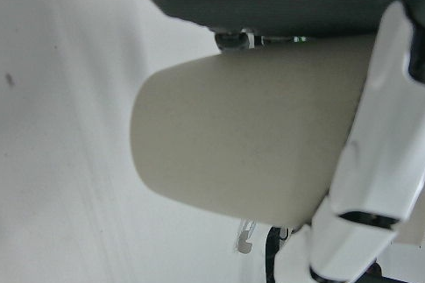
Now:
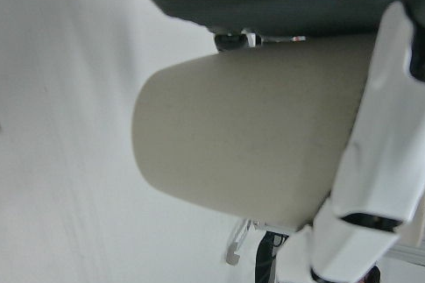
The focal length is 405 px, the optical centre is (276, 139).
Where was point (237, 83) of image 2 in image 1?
moved
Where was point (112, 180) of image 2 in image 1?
[102, 109]
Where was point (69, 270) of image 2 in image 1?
[62, 199]
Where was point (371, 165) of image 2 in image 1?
moved
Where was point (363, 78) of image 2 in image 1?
on the gripper
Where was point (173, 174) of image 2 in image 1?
moved
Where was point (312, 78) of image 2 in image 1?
moved
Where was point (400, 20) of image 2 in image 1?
on the gripper
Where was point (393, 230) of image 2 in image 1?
on the gripper
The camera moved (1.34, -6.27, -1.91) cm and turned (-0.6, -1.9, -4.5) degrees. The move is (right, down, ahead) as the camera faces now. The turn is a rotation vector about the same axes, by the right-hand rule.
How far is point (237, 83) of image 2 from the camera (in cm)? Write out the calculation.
Same point in image 1: it moved, so can't triangulate
Depth by eye ~ 12.8 cm
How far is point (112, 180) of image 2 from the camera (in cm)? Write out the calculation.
Same point in image 1: (102, 109)
Lens distortion: small
Without the rotation = (102, 109) rotated by (0.6, 1.9, 4.5) degrees = (121, 92)
Disparity in y = 92 - 180 = -88 px
Pixels from centre = 92 - 139 = -47 px
Depth = (focal length * move down - pixels from centre * move ahead) / disparity = (405 * (-6.27) - (-47) * (-1.91)) / (-88) = (-2539.35 - 89.77) / (-88) = -2629.12 / (-88) = 29.9 cm
